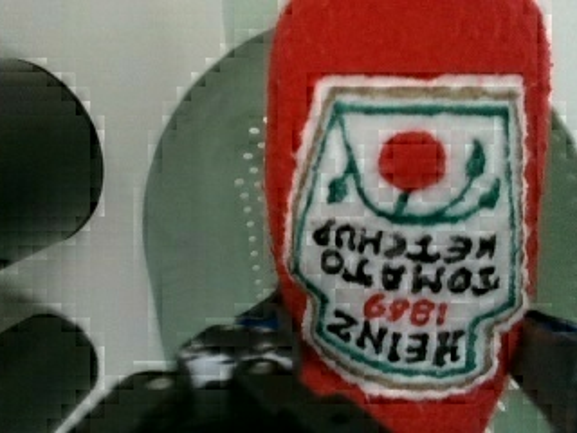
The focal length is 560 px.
1. The spot at pixel <439, 257> — depth?
1: 12.4 cm 2: 20.0 cm
1: 12.4 cm
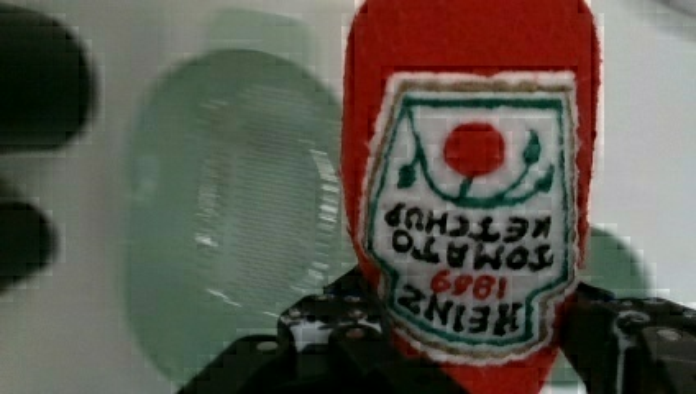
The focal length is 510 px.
2. The spot at pixel <225, 358> — depth?
1: 3.5 cm 2: 10.0 cm 3: 5.9 cm 4: 2.0 cm
2: 10.0 cm
